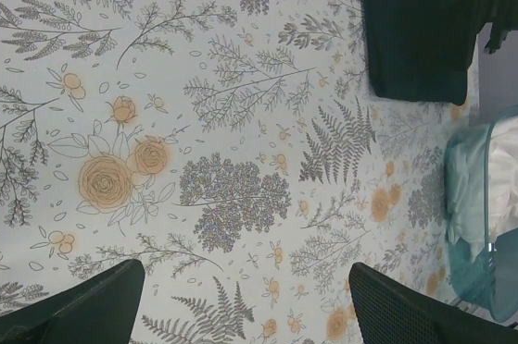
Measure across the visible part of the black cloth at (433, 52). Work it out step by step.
Actual size ≈ 13.3 cm
Opposite edges: (367, 52), (473, 52)
Size in the image = 473 − 367 = 106 px
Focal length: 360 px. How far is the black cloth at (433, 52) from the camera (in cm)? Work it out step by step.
Depth = focal length × actual size / size in the image = 360 × 13.3 / 106 = 45.2 cm
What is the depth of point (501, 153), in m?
0.592
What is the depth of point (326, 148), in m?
0.416
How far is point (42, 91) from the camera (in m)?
0.234
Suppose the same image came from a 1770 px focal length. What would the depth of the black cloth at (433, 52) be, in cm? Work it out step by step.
Depth = focal length × actual size / size in the image = 1770 × 13.3 / 106 = 222.1 cm
